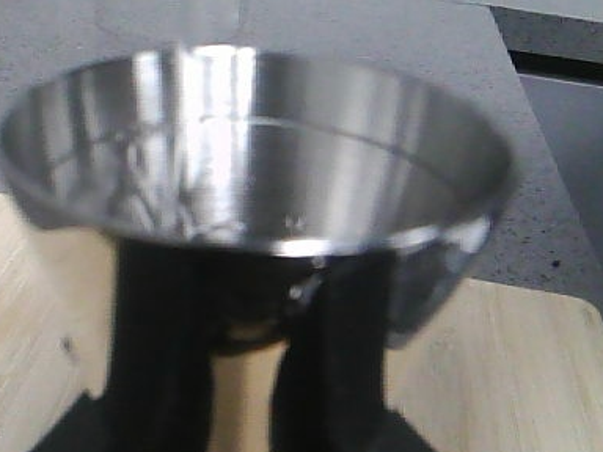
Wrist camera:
In the real scene, point (588, 184) and point (231, 295) are separated by 32.4 inches, point to point.
From where the picture was taken, point (497, 36) is about 25.7 inches away.
The real-world distance between point (176, 7) and point (366, 184) is approximately 19.2 inches.
Of point (231, 295) and point (366, 184), the one nearer the lens is point (231, 295).
Of point (176, 7) and point (327, 192), the one nearer the lens is point (327, 192).
Point (493, 331) and point (497, 36) are 16.4 inches apart.
The scene depth at point (493, 331) is 11.7 inches.
The z-distance from the camera to point (588, 184) is 32.6 inches.
